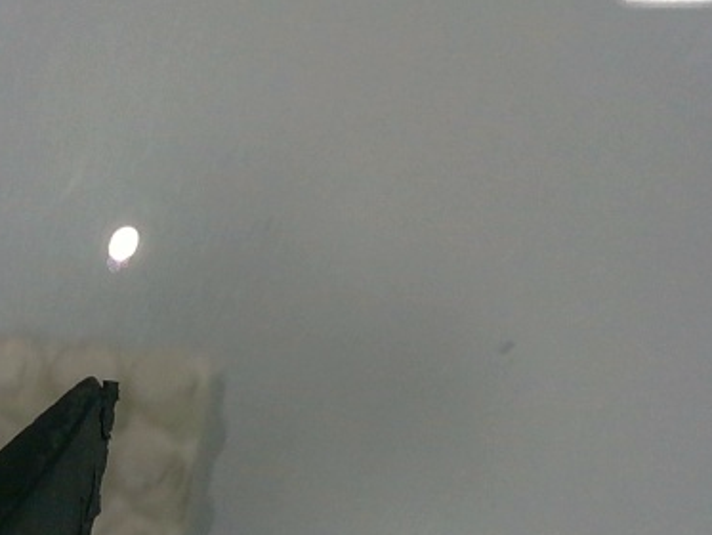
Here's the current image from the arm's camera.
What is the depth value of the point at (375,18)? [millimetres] The point at (375,18) sits about 444 millimetres away.
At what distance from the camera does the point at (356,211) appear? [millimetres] Roughly 387 millimetres.
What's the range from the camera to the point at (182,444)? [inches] Looks like 12.5 inches.
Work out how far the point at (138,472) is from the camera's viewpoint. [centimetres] I'd estimate 30.5 centimetres.
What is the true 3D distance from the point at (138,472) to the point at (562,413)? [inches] Looks like 7.2 inches.
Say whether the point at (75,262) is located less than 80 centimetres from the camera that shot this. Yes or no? Yes
